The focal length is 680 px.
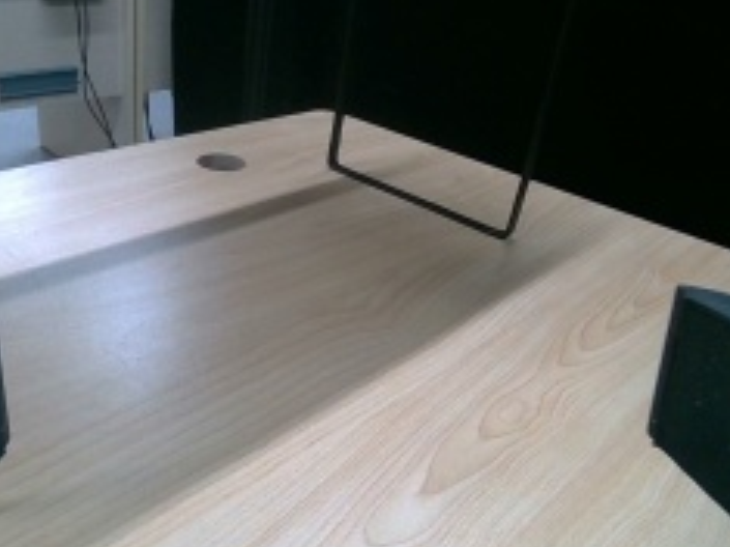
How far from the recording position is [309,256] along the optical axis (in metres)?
0.56

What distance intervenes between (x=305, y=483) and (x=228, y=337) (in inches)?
5.35

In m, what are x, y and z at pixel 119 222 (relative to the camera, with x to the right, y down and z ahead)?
(-0.215, -0.045, 0.569)

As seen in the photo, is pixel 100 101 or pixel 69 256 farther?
pixel 100 101

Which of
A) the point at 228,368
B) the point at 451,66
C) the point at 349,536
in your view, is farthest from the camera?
the point at 451,66

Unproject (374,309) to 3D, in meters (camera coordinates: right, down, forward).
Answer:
(0.005, 0.026, 0.497)

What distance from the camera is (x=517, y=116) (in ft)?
4.22

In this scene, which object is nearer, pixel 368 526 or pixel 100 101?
pixel 368 526

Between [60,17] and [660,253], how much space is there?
1.68m

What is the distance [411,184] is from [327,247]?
20.8cm

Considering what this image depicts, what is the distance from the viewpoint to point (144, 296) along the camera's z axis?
1.525 ft

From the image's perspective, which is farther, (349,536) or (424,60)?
(424,60)

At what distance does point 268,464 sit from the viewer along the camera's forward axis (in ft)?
1.11

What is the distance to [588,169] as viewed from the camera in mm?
1234

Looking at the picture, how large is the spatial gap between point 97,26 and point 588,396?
183.8 cm

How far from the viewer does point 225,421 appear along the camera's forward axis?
0.36 m

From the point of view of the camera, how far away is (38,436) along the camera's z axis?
0.32 meters

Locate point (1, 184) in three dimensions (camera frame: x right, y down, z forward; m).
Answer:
(-0.351, -0.086, 0.606)

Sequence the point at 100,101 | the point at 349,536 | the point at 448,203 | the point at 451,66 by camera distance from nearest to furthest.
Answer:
the point at 349,536 → the point at 448,203 → the point at 451,66 → the point at 100,101

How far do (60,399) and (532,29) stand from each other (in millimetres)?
1084

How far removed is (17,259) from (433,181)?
0.46 m

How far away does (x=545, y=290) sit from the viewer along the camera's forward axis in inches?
22.36

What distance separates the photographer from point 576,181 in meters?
1.25
